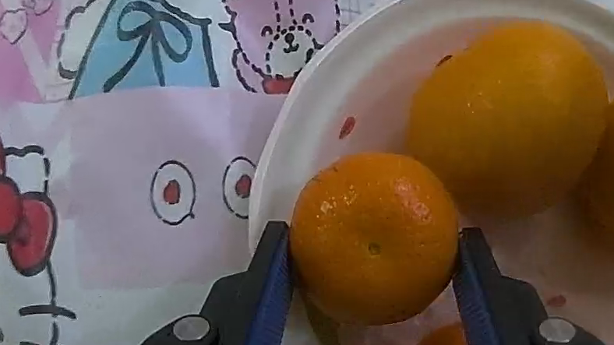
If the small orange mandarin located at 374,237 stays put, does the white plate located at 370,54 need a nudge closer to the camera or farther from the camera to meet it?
closer

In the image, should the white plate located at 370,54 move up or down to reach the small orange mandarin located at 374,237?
down

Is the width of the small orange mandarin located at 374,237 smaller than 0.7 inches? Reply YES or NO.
NO

